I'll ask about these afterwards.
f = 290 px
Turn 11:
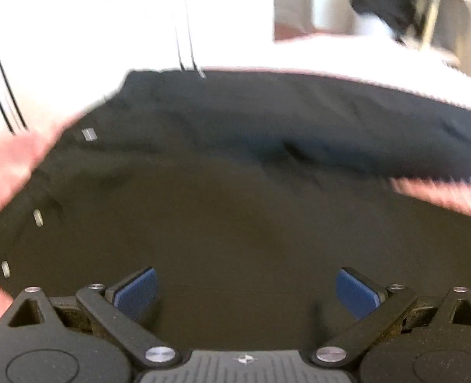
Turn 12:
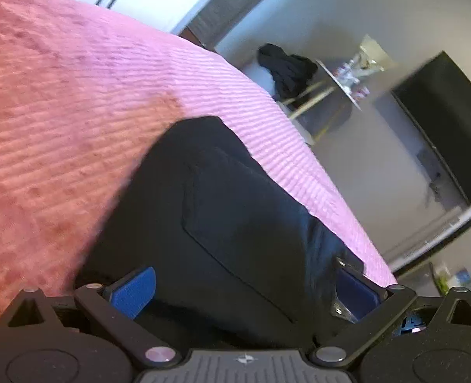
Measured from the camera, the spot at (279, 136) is 66.2 centimeters away.
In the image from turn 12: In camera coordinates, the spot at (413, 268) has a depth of 151.0 centimeters.
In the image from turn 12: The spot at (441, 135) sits 153.4 centimeters from the camera.
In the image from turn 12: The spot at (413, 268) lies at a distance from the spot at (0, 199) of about 191.1 centimeters.
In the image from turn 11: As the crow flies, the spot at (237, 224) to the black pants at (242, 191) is 3.5 centimeters.
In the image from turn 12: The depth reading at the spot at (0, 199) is 15.2 centimeters.
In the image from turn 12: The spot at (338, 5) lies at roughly 195.0 centimeters from the camera.
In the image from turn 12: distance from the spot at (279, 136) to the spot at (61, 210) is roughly 54.4 centimeters
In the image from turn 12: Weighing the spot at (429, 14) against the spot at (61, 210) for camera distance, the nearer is the spot at (61, 210).
